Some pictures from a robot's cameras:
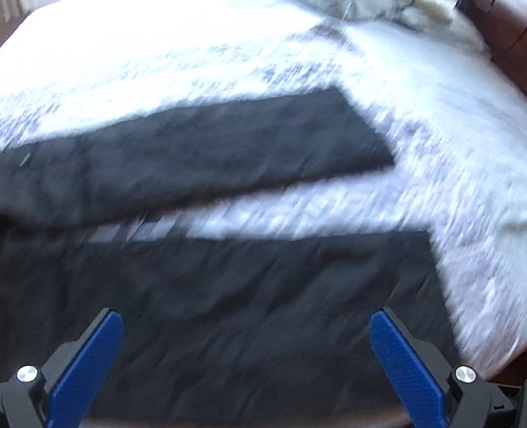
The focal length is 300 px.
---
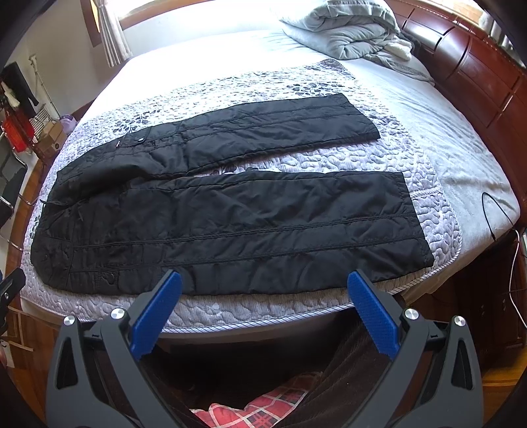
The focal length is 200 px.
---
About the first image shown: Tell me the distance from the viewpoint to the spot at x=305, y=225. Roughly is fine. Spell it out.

thirty-five centimetres

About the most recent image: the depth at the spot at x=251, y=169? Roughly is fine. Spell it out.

thirty-eight centimetres

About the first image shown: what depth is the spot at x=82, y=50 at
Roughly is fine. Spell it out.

sixty-seven centimetres

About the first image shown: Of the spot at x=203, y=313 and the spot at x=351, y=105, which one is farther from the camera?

the spot at x=351, y=105

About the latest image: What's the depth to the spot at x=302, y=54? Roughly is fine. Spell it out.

seventy-four centimetres

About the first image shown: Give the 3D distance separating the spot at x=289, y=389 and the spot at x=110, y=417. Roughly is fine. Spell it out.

eighteen centimetres

